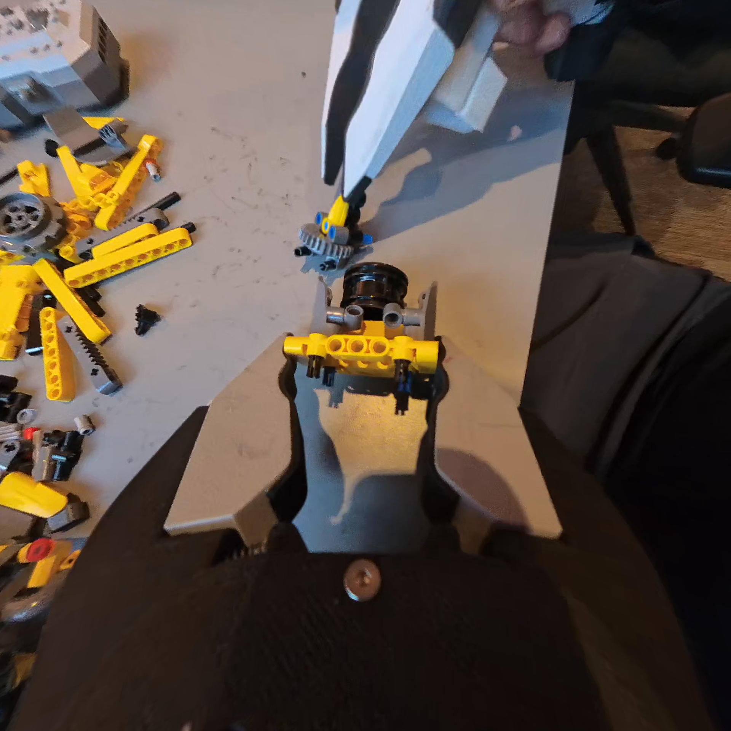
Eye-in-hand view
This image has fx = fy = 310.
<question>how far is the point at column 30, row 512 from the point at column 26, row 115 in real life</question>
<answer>264 mm</answer>
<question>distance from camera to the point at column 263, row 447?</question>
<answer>78 mm</answer>
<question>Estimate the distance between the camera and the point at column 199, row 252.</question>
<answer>182 mm</answer>
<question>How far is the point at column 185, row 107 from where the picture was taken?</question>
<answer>212 mm</answer>
